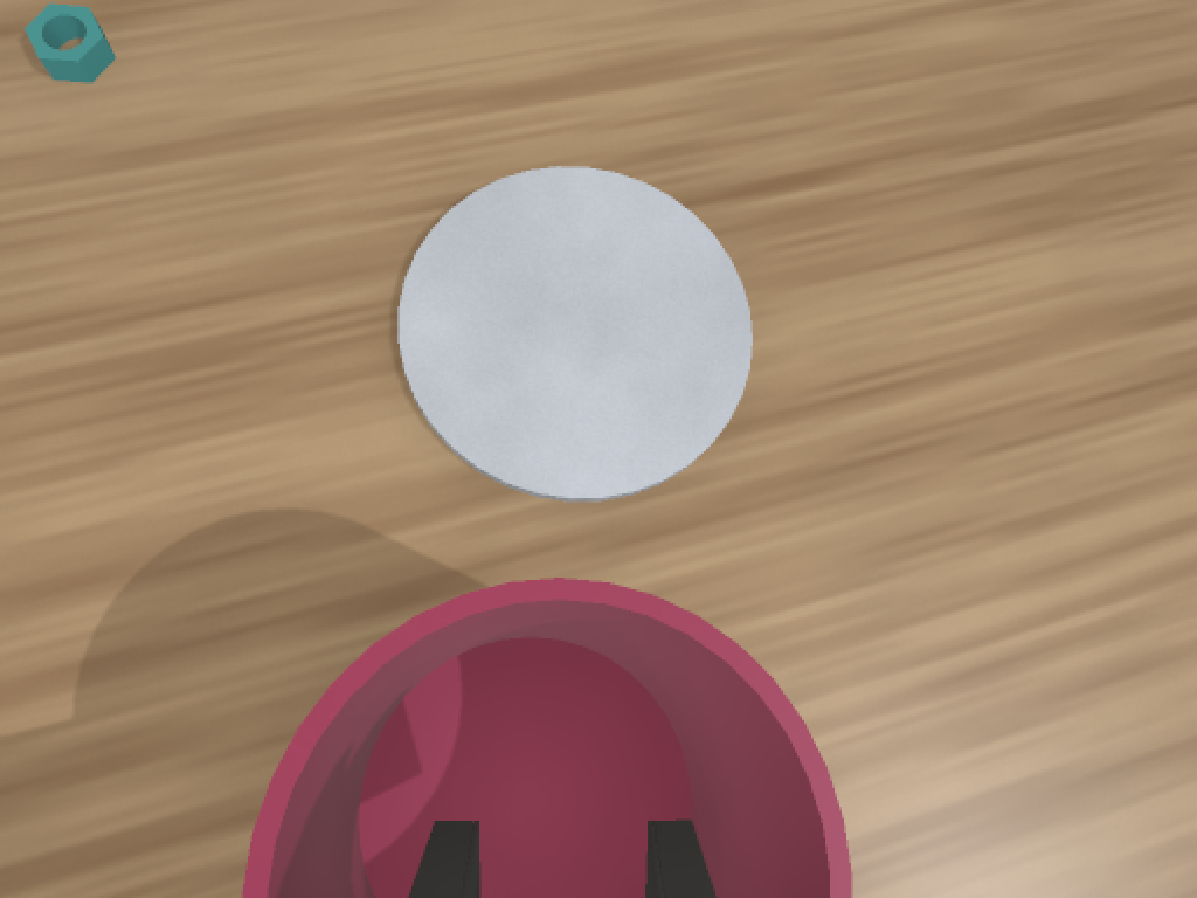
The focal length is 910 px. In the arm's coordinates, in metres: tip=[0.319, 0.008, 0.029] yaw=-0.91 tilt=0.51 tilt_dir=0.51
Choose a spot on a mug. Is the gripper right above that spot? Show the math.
Mug: at (550, 756)
Spot straight below the gripper: (535, 815)
Gap right in the picture ~ 0.003 m
Gap up in the picture ~ 0.012 m
Picture right, in the arm's axes = (cos(yaw), sin(yaw)) = (cos(-0.91), sin(-0.91)) = (0.614, -0.790)
Picture up, in the arm's axes = (-sin(yaw), cos(yaw)) = (0.790, 0.614)
Move = gap right * picture right + gap up * picture up = 0.003 * (0.614, -0.790) + 0.012 * (0.790, 0.614) = (0.011, 0.005) m
Goal = tip + move = (0.319, 0.008) + (0.011, 0.005) = (0.330, 0.013) m
Distance to move = sqrt(0.011**2 + 0.005**2) = 0.012 m
Lined up (within 0.02 m)? 0.012 < 0.02, so yes
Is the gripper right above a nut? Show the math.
Nut: at (66, 29)
Spot straight below the gripper: (535, 815)
Gap right in the picture ~ -0.123 m
Gap up in the picture ~ 0.188 m
Picture right, in the arm's axes = (cos(yaw), sin(yaw)) = (cos(-0.91), sin(-0.91)) = (0.614, -0.790)
Picture up, in the arm's axes = (-sin(yaw), cos(yaw)) = (0.790, 0.614)
Move = gap right * picture right + gap up * picture up = -0.123 * (0.614, -0.790) + 0.188 * (0.790, 0.614) = (0.073, 0.213) m
Goal = tip + move = (0.319, 0.008) + (0.073, 0.213) = (0.392, 0.221) m
Distance to move = sqrt(0.073**2 + 0.213**2) = 0.225 m
Lined up (within 0.02 m)? 0.225 >= 0.02, so no
